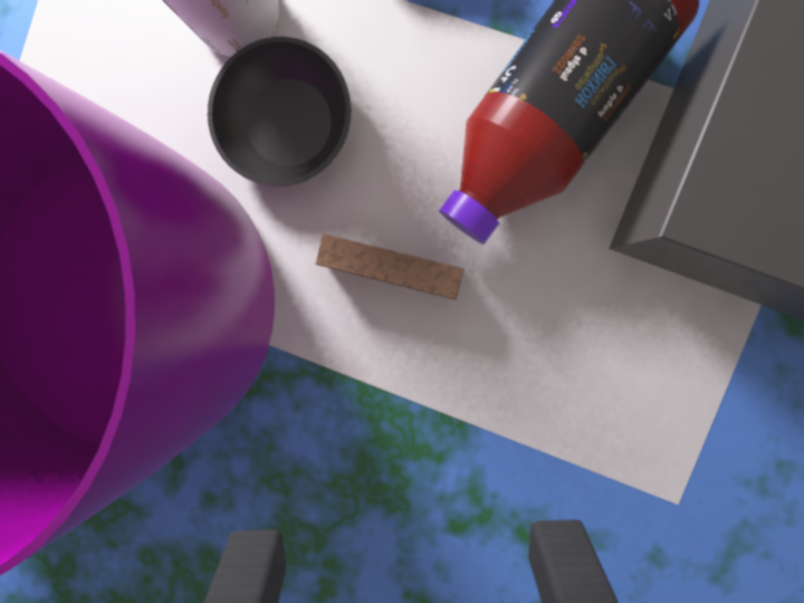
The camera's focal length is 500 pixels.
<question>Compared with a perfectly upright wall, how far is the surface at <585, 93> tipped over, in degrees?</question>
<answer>71 degrees</answer>
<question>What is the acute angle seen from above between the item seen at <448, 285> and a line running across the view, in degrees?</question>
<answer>14 degrees</answer>
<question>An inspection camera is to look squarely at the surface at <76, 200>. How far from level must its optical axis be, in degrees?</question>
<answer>90 degrees</answer>
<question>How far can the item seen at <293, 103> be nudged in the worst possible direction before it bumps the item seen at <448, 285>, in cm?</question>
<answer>3.2 cm</answer>
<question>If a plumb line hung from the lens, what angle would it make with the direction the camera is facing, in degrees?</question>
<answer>6 degrees</answer>
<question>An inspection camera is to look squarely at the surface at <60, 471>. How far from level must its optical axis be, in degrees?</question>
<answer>4 degrees</answer>
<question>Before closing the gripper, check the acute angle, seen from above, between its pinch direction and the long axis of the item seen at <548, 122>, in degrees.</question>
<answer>51 degrees</answer>
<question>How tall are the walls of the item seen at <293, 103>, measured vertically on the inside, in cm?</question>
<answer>1.9 cm</answer>
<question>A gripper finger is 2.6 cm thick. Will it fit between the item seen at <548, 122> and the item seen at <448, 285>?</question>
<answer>no</answer>
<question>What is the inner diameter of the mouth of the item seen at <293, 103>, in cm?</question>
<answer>7.7 cm</answer>
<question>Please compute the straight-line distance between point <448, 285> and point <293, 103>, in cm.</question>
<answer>14.5 cm</answer>
